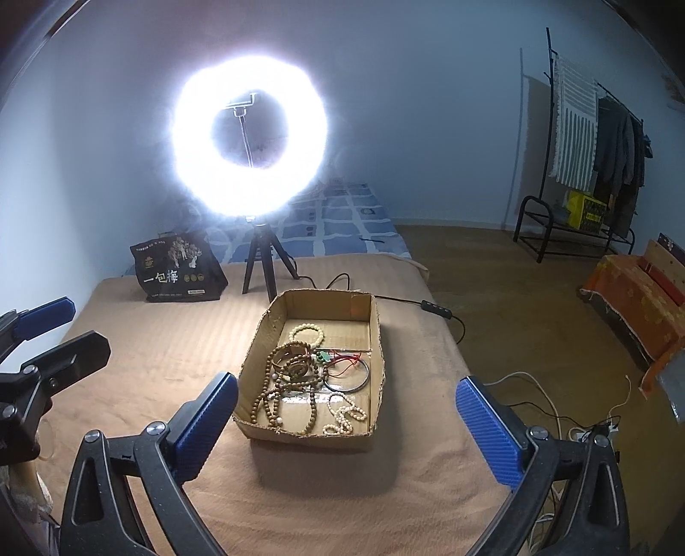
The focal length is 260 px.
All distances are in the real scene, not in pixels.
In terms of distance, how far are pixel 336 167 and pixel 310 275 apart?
1248 mm

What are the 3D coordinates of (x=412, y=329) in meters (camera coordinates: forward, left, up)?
(0.468, -0.123, -0.058)

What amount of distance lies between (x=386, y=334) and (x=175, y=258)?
1.609ft

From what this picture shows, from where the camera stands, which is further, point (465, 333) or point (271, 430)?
point (465, 333)

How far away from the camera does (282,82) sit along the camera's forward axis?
0.293 m

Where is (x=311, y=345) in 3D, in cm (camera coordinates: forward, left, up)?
(42.0, 5.4, -7.8)

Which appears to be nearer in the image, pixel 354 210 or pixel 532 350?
pixel 532 350

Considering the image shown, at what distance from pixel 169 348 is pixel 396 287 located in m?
0.498

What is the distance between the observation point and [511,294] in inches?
43.96

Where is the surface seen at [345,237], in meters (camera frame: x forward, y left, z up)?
(0.836, -0.003, 0.193)

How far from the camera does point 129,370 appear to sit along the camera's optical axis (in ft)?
1.206

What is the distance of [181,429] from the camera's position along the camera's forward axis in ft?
0.219

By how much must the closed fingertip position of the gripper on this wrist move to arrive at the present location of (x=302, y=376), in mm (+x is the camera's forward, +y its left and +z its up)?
(250, 64, -81)

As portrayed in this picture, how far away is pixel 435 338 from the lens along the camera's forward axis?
0.452m

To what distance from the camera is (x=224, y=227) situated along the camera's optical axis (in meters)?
0.976

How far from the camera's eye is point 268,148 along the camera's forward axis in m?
0.378

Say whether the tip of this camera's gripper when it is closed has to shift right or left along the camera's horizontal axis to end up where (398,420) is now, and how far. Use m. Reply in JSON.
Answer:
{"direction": "right", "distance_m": 0.072}

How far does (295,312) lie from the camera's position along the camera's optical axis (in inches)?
18.97

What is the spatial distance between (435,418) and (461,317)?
30.68 inches

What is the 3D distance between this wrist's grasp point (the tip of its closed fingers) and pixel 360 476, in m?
0.219

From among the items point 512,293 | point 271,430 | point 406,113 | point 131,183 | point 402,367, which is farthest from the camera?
point 406,113

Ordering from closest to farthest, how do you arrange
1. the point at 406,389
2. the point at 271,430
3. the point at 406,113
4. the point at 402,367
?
the point at 271,430 < the point at 406,389 < the point at 402,367 < the point at 406,113

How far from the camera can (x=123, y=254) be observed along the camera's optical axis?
72.4cm

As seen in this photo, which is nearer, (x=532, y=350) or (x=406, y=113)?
(x=532, y=350)

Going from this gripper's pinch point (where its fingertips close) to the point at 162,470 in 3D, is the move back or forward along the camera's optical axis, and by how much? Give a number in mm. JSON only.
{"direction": "back", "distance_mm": 82}

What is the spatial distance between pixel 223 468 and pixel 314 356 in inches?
8.84

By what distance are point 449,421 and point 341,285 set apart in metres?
0.368
